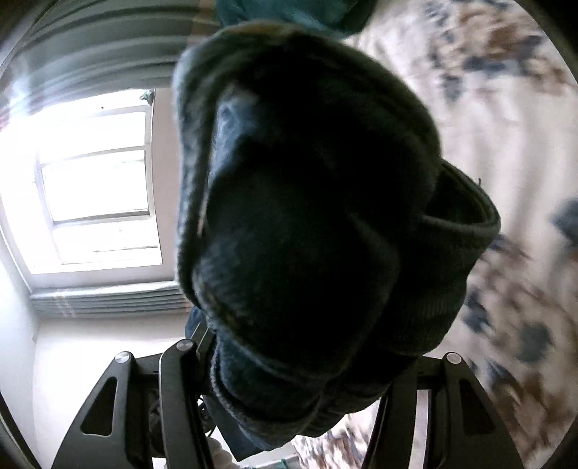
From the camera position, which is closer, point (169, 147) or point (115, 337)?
point (169, 147)

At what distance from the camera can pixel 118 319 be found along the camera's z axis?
1.616 meters

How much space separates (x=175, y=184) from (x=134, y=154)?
399mm

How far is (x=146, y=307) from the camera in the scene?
67.24 inches

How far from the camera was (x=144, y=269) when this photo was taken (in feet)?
5.444

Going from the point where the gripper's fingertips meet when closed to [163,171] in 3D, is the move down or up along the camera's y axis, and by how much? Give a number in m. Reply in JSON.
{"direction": "up", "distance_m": 0.505}

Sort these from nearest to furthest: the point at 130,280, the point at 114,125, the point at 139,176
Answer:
1. the point at 114,125
2. the point at 139,176
3. the point at 130,280

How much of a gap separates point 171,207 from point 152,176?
0.284 metres

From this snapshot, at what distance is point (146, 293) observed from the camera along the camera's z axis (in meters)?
1.624

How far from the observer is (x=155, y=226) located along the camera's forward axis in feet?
4.857

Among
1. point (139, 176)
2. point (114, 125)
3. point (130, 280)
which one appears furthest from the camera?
point (130, 280)

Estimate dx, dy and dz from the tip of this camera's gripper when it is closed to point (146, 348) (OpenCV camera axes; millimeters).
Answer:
(-1276, 907, 1410)

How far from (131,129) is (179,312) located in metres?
1.685

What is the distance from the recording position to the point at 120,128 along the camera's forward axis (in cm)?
100.2

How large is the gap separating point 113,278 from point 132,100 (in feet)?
4.943

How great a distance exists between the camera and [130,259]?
5.158 ft

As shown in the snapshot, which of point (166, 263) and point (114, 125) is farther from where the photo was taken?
point (166, 263)

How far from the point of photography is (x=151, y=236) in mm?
1515

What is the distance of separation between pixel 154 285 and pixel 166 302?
0.235 m

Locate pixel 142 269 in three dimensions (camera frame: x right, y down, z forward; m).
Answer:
(-1.284, 0.227, 1.655)

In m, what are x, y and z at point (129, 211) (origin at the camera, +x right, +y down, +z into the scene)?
(-1.220, -0.246, 1.377)

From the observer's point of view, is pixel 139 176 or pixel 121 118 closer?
pixel 121 118

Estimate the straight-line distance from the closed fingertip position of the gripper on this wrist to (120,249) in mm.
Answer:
2103

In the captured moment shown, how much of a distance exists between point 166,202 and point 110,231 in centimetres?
75.4

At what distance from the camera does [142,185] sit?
4.452 ft

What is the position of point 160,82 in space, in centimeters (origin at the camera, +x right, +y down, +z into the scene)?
(-70.7, -89.2, 82.8)
